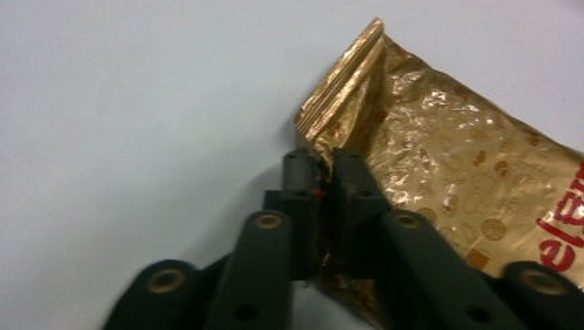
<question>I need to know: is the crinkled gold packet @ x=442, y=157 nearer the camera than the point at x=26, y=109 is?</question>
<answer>Yes.</answer>
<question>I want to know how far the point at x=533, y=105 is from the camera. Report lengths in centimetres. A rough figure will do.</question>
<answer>13 cm.</answer>
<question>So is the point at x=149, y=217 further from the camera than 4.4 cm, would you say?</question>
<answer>Yes.</answer>
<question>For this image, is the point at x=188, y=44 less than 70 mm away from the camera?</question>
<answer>No.</answer>
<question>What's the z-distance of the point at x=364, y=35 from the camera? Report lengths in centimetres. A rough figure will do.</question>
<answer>10 cm.</answer>
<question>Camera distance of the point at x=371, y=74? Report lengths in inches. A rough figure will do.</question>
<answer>4 in.</answer>
